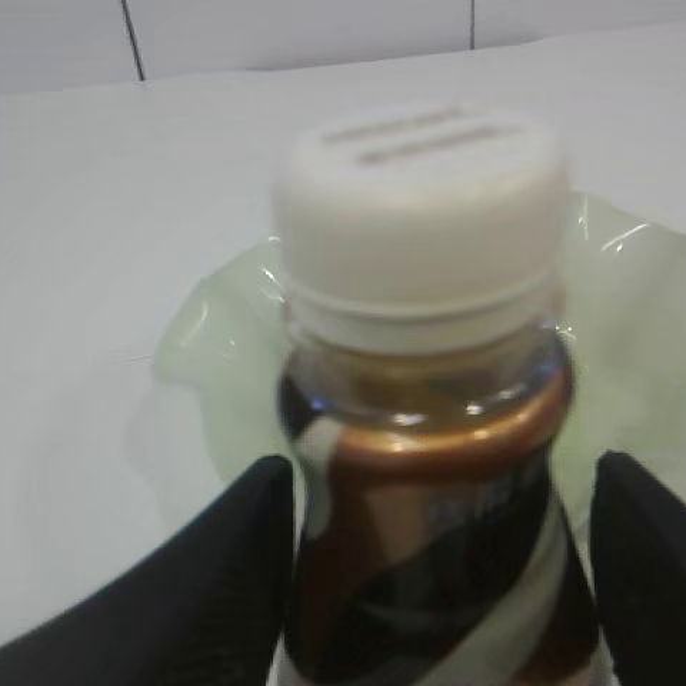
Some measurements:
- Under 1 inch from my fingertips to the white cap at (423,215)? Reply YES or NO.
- NO.
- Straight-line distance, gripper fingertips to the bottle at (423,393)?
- The fingertips are 5.0 centimetres from the bottle at (423,393).
